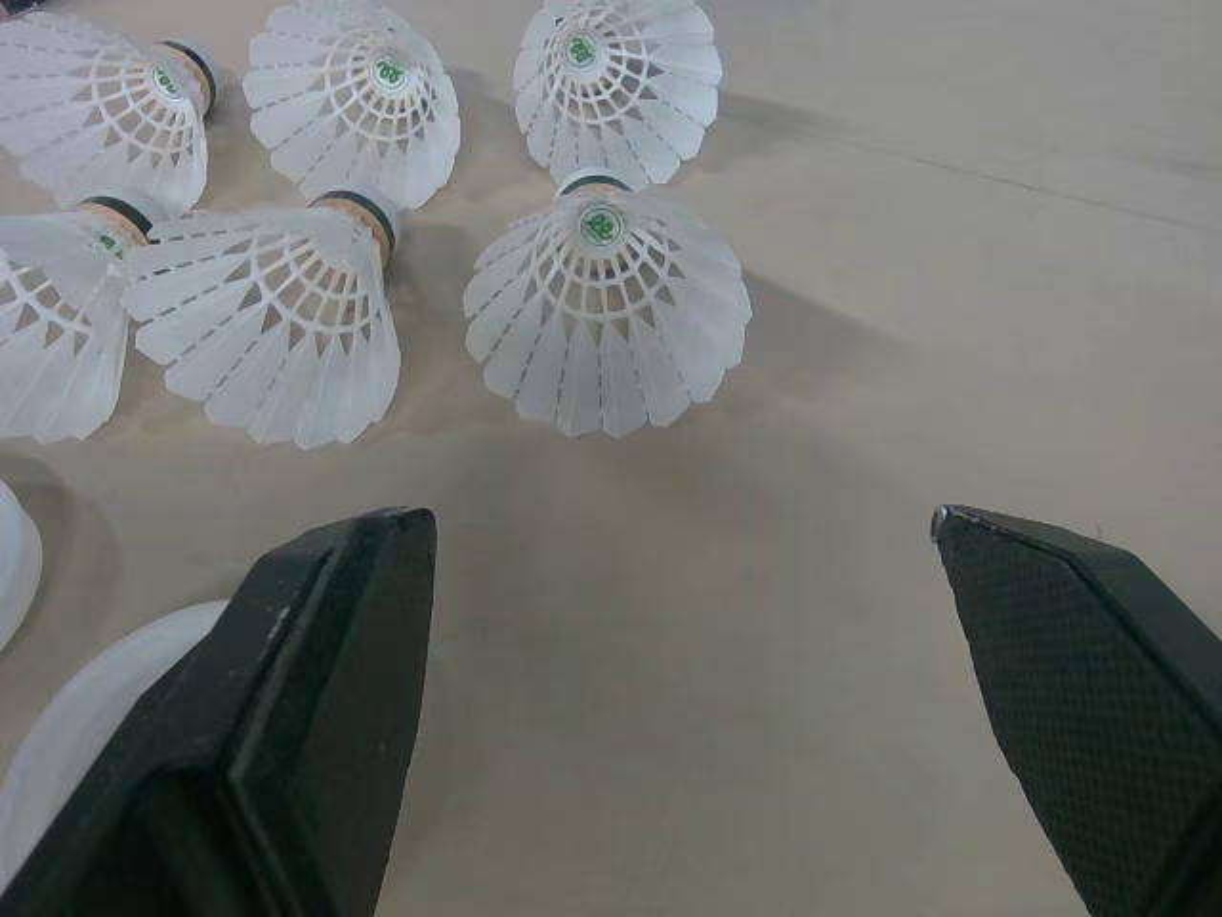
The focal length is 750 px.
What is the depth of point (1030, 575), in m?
0.079
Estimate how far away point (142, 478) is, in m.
0.182
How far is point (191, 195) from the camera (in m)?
0.244
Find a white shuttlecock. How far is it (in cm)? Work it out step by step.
Position in the image: (350, 94)
Opposite edges: (251, 104), (457, 104)
Size in the image = 457 - 251 = 206 px
Real size: about 6.5 cm
Depth = focal length * real size / size in the image = 750 * 6.5 / 206 = 23.7 cm
